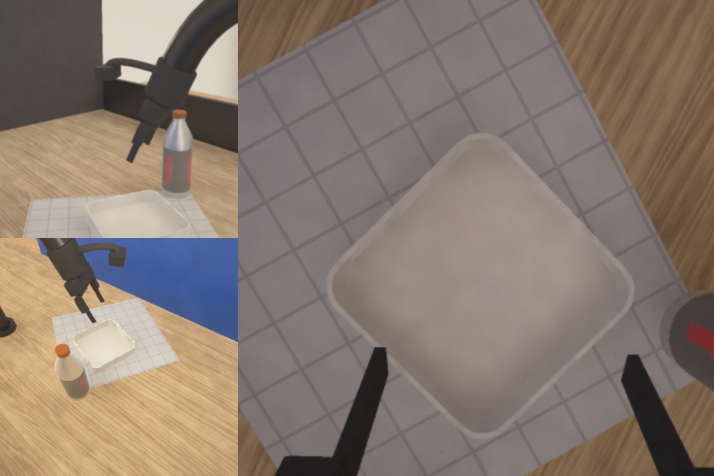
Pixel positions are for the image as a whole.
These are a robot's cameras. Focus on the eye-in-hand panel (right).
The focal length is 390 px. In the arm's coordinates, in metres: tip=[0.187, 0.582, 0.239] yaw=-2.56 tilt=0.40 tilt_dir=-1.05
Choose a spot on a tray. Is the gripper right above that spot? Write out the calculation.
Tray: at (481, 287)
Going straight down, the gripper lands at: (487, 285)
Offset right in the picture ~ -0.004 m
Offset up in the picture ~ -0.001 m
Picture right, in the arm's axes = (cos(yaw), sin(yaw)) = (cos(-2.56), sin(-2.56)) = (-0.836, -0.549)
Picture up, in the arm's axes = (-sin(yaw), cos(yaw)) = (0.549, -0.836)
Move = offset right * picture right + offset up * picture up = -0.004 * (-0.836, -0.549) + (-0.001) * (0.549, -0.836) = (0.003, 0.003) m
New position = tip + move = (0.187, 0.582) + (0.003, 0.003) = (0.190, 0.585) m
Length of the move = sqrt(0.003**2 + 0.003**2) = 0.004 m
Lined up (within 0.02 m)? 0.004 < 0.02, so yes
